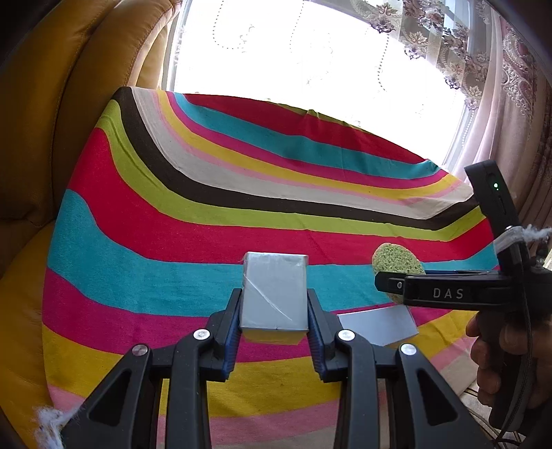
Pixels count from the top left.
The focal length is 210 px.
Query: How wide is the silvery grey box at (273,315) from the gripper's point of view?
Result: That'd be about 3.1 centimetres.
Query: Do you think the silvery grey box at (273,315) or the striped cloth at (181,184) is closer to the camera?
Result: The silvery grey box, it seems.
